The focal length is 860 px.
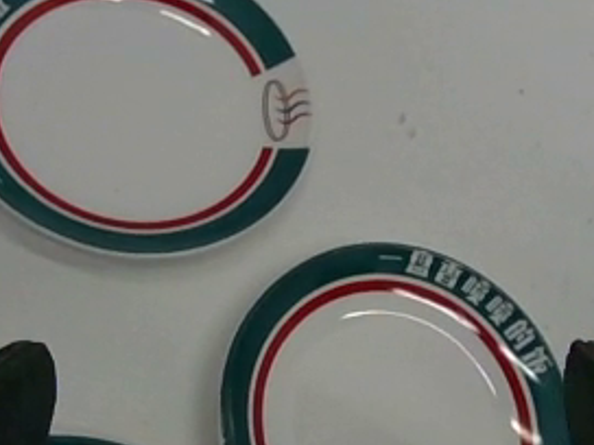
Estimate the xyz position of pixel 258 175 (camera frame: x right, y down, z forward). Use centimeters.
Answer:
(-2.1, -2.6, 47.9)

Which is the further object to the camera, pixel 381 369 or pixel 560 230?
pixel 560 230

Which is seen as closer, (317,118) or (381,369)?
(381,369)

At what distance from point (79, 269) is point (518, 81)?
1.058 ft

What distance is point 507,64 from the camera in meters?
0.586

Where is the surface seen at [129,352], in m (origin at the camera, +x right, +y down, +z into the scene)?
(-0.083, 0.065, 0.425)

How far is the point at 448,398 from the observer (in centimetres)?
45.6

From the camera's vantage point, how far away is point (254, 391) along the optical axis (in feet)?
1.389

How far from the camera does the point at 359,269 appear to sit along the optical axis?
1.527 feet

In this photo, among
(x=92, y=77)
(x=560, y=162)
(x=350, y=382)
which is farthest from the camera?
(x=560, y=162)

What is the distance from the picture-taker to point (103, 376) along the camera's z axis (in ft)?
1.364

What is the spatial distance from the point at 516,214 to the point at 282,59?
173mm

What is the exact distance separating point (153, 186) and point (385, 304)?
14.1 cm

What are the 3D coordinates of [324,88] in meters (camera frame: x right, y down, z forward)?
(0.017, -0.082, 0.532)

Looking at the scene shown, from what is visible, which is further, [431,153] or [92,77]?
[431,153]

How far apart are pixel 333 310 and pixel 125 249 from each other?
0.113 m

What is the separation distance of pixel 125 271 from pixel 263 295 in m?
0.072

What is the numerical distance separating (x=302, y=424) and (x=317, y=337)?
4.8cm

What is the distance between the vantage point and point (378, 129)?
20.87 inches

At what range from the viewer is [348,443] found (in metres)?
0.430

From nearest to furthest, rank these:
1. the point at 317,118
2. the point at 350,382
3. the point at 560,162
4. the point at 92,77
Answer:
1. the point at 350,382
2. the point at 92,77
3. the point at 317,118
4. the point at 560,162

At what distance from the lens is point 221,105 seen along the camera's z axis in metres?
0.499

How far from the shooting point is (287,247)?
0.475 metres
